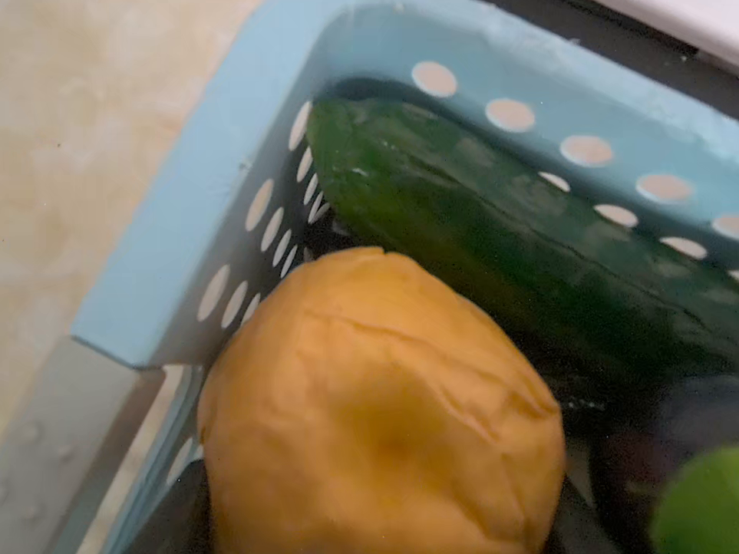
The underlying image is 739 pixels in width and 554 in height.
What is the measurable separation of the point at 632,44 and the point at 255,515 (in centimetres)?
20.1

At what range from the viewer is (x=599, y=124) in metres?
0.082

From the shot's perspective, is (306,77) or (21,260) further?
(21,260)

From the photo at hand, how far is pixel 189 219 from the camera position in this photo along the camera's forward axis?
0.070 m

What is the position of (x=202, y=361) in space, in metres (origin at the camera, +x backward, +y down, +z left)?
(-0.085, 0.012, 0.027)

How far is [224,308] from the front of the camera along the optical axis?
0.280ft

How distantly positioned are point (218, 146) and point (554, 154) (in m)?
0.057

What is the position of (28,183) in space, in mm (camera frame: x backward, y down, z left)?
(-147, -26, 101)

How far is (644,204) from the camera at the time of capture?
91mm

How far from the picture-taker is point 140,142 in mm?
152

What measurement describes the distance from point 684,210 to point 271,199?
2.78 inches

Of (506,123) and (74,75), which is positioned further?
(74,75)

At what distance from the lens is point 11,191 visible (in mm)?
146

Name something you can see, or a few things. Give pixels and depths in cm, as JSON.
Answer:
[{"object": "blue basket", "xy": [223, 140], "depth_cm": 7.1}]

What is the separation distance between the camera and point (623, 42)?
0.191 metres

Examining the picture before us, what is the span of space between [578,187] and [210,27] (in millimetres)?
127

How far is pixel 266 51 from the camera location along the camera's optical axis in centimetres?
7.3
